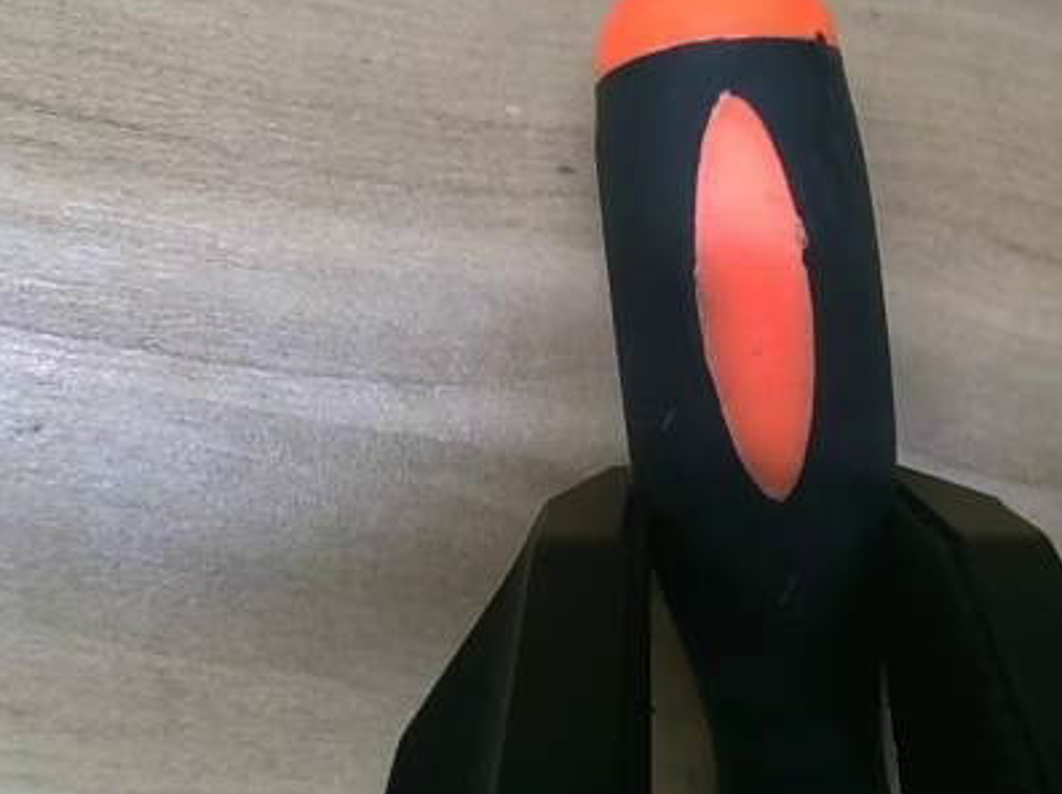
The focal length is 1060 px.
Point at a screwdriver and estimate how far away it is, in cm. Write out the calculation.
Position in the image: (726, 143)
Opposite edges: (648, 510), (893, 482)
Apparent size = sqrt((893 - 648)^2 + (510 - 482)^2) = 247 px
Physical size ≈ 2.1 cm
Distance = focal length * physical size / apparent size = 1060 * 2.1 / 247 = 9.0 cm
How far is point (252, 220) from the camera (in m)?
0.108
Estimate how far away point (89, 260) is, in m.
0.106
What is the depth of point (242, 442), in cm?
10.6
